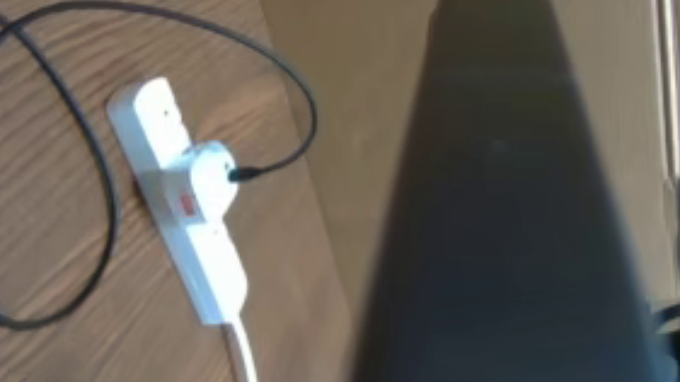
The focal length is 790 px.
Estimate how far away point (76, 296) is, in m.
0.497
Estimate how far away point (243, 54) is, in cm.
81.2
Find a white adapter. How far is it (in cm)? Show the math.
Location: (187, 187)
Edge pixels: (155, 216), (232, 181)
Size in pixels = sqrt((232 - 155)^2 + (216 - 181)^2) = 85 px
Real size ≈ 6.3 cm
Distance = focal length * real size / size in pixels = 790 * 6.3 / 85 = 58.6 cm
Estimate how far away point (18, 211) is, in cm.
45.6
